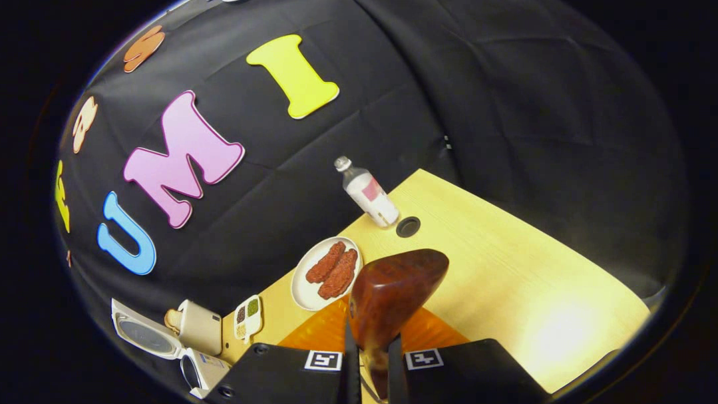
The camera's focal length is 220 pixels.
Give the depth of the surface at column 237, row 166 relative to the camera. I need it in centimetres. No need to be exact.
52
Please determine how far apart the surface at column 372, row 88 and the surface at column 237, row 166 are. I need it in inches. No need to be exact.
19
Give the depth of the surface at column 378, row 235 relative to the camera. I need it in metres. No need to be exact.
0.47
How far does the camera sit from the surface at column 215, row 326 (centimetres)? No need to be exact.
50
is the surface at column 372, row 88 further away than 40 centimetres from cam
yes
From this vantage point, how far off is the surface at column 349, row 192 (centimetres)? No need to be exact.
42
